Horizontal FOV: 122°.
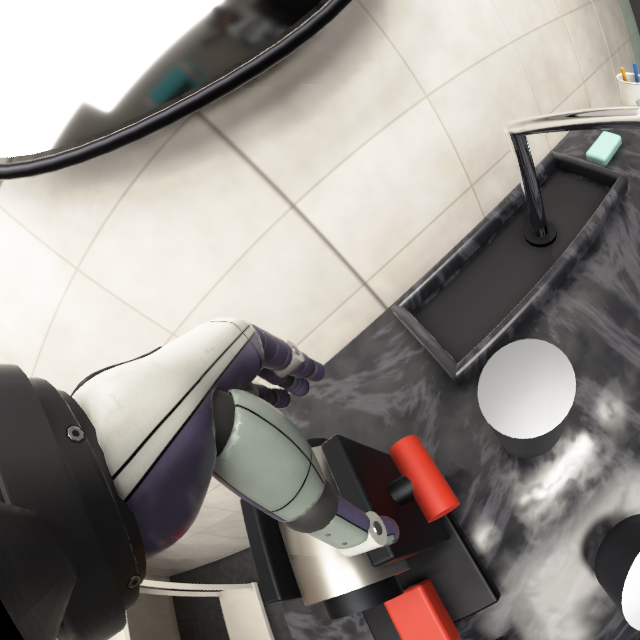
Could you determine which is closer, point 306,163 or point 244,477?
point 244,477

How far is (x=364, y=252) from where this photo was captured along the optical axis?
1.824 feet

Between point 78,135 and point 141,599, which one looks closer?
point 78,135

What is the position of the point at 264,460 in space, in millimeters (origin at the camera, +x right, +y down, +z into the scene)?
(-15, 39, 75)

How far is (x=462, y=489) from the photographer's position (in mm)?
295

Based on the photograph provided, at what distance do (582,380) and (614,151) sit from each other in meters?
0.492

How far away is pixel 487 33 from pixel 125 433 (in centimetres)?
77.5

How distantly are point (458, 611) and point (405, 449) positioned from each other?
0.216m

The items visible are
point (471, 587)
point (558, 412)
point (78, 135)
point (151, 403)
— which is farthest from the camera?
point (78, 135)

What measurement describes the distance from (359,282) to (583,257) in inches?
16.42

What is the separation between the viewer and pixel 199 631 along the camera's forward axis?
111.5 centimetres

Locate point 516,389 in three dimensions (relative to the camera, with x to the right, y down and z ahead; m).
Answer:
(0.166, 0.059, 0.211)

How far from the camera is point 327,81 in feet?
1.182

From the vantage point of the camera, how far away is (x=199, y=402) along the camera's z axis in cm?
6.9

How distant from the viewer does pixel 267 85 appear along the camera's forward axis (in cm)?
34.1

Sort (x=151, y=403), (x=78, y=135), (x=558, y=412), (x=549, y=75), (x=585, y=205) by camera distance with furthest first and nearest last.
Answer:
(x=549, y=75), (x=585, y=205), (x=78, y=135), (x=558, y=412), (x=151, y=403)

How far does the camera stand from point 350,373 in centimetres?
51.2

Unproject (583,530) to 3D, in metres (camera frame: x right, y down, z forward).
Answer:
(0.279, 0.223, 0.172)

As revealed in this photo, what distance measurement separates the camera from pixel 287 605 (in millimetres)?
316

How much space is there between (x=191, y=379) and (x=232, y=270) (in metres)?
0.447

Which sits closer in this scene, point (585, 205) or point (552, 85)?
point (585, 205)

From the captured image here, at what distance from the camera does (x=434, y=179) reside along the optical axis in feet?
1.675

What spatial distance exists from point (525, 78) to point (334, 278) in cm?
67.2
